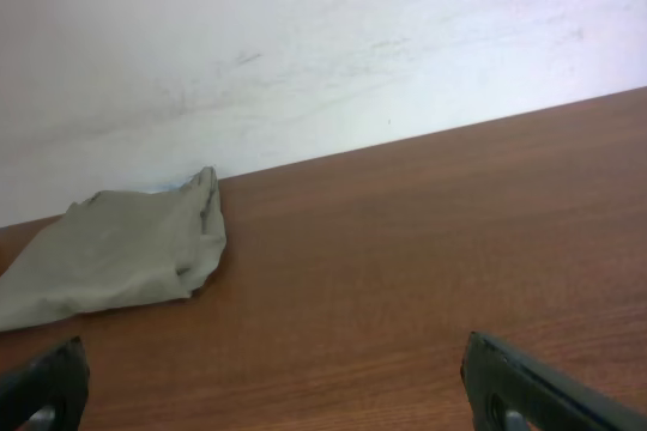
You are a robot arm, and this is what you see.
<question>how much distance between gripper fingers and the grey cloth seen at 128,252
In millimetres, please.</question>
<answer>412 millimetres</answer>
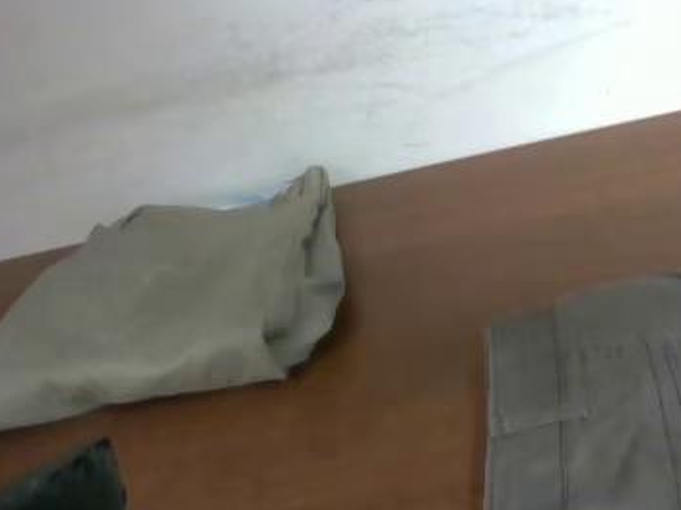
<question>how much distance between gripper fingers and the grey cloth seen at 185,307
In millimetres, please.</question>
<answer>405 millimetres</answer>
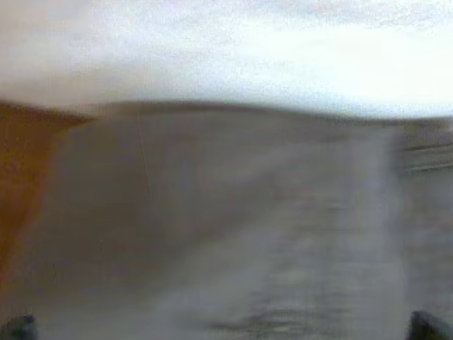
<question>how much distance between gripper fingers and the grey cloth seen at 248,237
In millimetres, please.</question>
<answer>165 millimetres</answer>
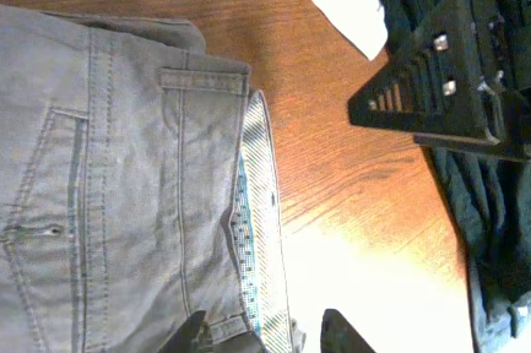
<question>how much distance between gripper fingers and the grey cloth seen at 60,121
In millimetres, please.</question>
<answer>174 millimetres</answer>
